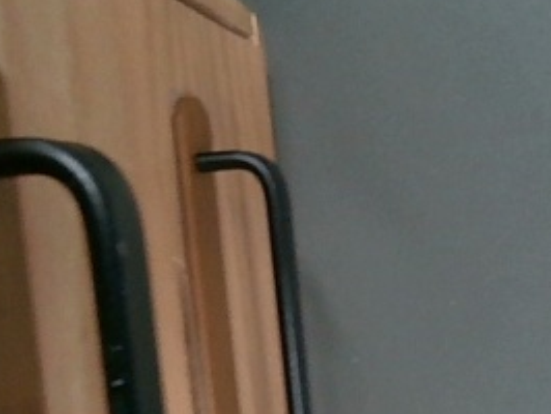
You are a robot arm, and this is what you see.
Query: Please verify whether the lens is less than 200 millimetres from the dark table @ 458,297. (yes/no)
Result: no
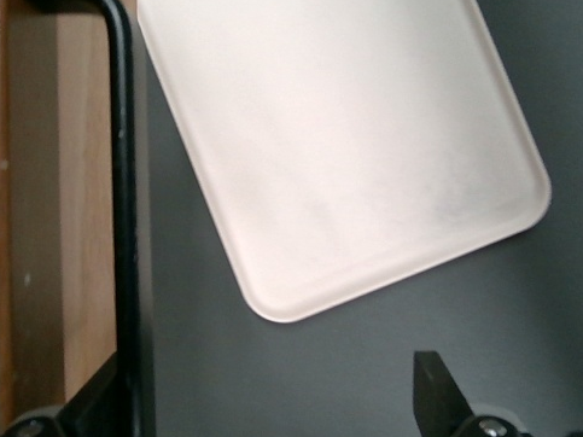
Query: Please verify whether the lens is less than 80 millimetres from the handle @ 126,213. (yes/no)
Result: no
